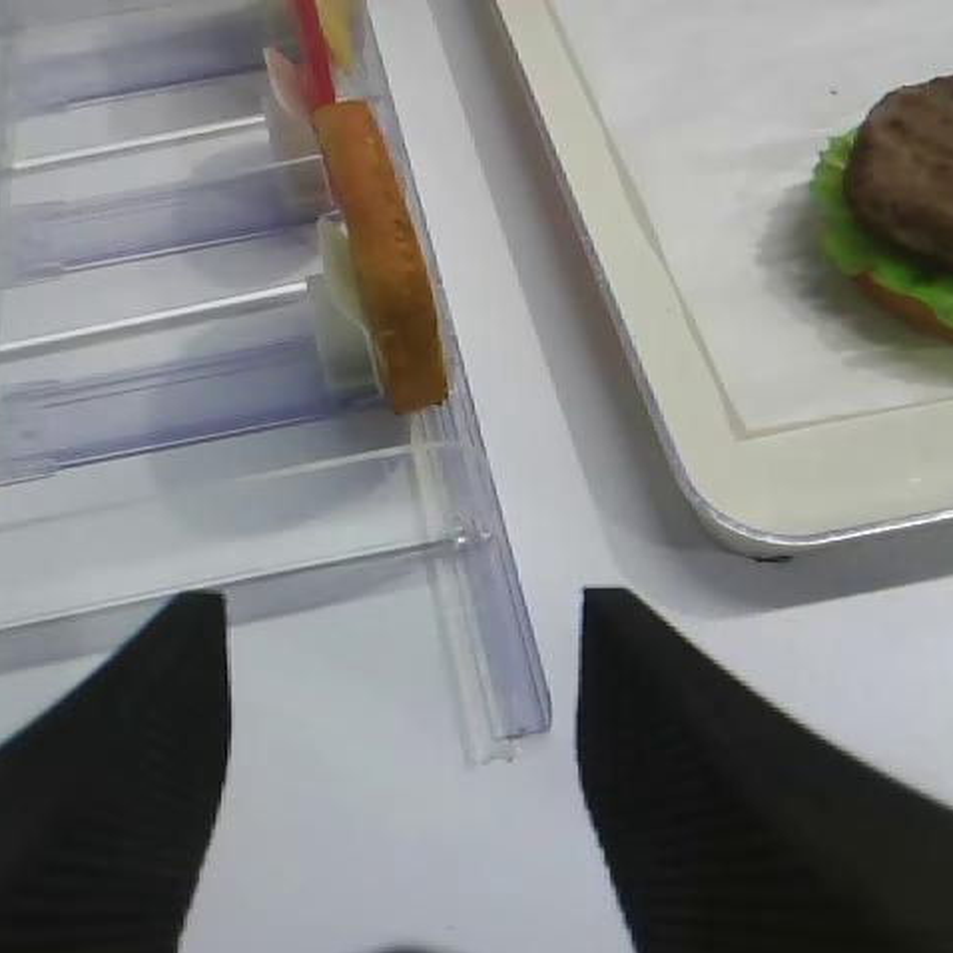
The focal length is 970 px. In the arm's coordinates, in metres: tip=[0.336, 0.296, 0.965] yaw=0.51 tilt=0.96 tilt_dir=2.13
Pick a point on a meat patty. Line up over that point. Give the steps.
Meat patty: pixel (942, 158)
Going straight down, the gripper lands at: (443, 885)
Gap right in the picture ≈ 0.174 m
Gap up in the picture ≈ 0.209 m
Picture right, in the arm's axes = (cos(yaw), sin(yaw)) = (cos(0.51), sin(0.51)) = (0.873, 0.488)
Picture up, in the arm's axes = (-sin(yaw), cos(yaw)) = (-0.488, 0.873)
Move = gap right · picture right + gap up · picture up = 0.174 · (0.873, 0.488) + 0.209 · (-0.488, 0.873) = (0.050, 0.267) m
Goal = tip + move = (0.336, 0.296) + (0.050, 0.267) = (0.386, 0.563) m
Distance to move = √(0.050² + 0.267²) = 0.272 m
Lined up to begin with (within 0.02 m)? 0.272 ≥ 0.02, so no
